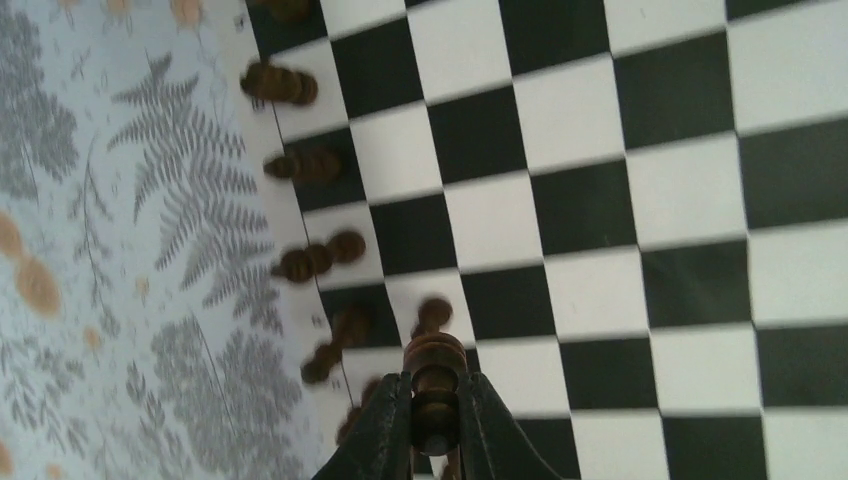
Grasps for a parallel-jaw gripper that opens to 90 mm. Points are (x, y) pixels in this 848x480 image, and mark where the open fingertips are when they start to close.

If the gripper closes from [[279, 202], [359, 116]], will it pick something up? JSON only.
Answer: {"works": true}

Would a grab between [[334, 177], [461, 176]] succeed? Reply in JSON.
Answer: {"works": false, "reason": "finger_hits_object"}

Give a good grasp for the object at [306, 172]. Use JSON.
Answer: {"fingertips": [[310, 126], [323, 204]]}

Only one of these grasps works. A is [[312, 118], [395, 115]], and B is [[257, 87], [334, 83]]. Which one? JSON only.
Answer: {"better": "B", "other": "finger_hits_object"}

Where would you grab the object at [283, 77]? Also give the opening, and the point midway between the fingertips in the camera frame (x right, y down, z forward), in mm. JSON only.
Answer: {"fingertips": [[289, 37], [303, 134]], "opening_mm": 41, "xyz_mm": [-57, -67, 190]}

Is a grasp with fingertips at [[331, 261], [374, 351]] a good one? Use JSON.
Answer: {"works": false, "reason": "finger_hits_object"}

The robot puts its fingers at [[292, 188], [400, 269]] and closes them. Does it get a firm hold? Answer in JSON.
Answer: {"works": false, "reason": "blocked"}

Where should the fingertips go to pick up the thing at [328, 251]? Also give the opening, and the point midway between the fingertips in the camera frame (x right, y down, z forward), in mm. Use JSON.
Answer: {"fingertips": [[318, 283], [344, 218]], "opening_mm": 34, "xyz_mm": [-42, 6, 191]}

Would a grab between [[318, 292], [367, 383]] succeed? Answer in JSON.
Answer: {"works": true}

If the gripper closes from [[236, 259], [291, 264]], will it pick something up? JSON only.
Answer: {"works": false, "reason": "misses"}

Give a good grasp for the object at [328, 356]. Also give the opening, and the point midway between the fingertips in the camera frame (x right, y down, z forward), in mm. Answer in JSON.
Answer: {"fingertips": [[313, 338], [372, 330]], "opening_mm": 33, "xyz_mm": [-40, 46, 205]}

